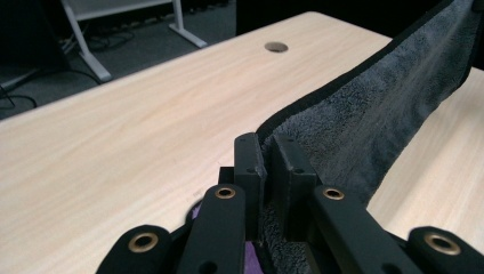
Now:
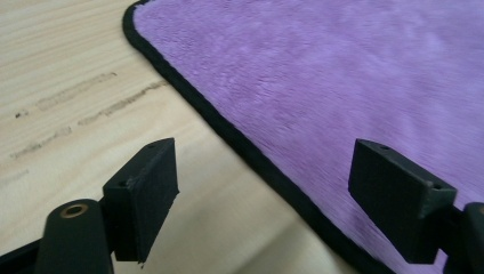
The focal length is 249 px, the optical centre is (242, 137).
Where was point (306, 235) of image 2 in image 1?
out of view
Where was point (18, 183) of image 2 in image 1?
out of view
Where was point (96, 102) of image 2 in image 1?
out of view
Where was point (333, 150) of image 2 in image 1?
out of view
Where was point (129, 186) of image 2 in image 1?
on the gripper
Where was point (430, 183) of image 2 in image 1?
on the gripper
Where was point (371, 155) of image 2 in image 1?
on the gripper
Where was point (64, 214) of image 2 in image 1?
on the gripper
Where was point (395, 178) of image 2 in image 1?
on the gripper
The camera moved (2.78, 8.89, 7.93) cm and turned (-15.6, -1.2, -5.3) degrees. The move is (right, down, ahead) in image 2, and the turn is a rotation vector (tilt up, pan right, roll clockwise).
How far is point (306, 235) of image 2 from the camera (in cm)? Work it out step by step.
Same point in image 1: out of view, so can't triangulate
Depth ~ 11.9 cm
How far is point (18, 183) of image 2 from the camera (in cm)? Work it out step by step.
Same point in image 1: out of view, so can't triangulate
Depth ~ 11.9 cm
